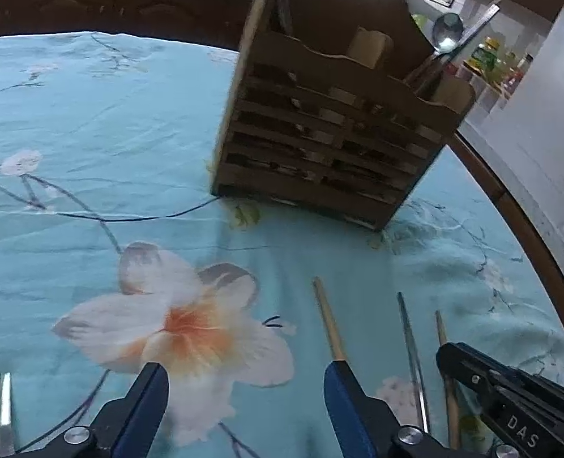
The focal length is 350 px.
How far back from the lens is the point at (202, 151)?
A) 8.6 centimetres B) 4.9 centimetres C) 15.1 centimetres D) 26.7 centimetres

D

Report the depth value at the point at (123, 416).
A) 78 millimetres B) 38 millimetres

A

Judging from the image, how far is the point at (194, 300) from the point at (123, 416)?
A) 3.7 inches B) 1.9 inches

A

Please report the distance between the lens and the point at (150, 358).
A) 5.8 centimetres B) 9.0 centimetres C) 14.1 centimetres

C

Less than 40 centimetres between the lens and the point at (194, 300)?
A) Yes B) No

A

